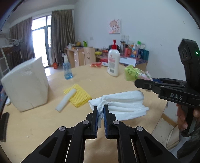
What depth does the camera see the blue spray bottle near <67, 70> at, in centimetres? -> Approximately 37.0 cm.
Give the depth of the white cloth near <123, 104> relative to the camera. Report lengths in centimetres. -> Approximately 13.1 cm.
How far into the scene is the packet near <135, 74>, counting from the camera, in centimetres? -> Approximately 15.0 cm.
